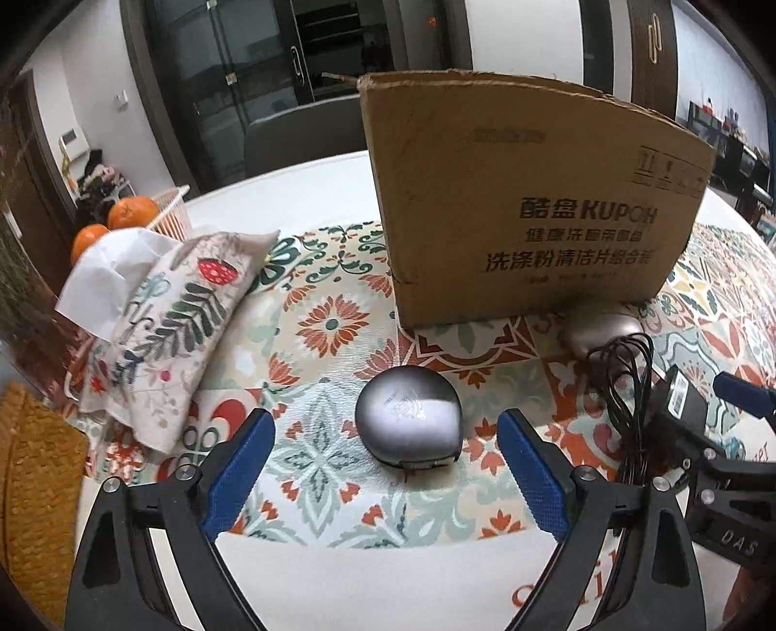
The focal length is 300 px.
The physical width of the round grey disc comes out to 5 cm.
The z-distance from the camera to the round grey disc is 14 cm.
Between the cardboard box and the tissue pouch, the one more in the foreground is the cardboard box.
The cardboard box at (524, 193) lies at a distance from the tissue pouch at (144, 375) of about 24 cm.
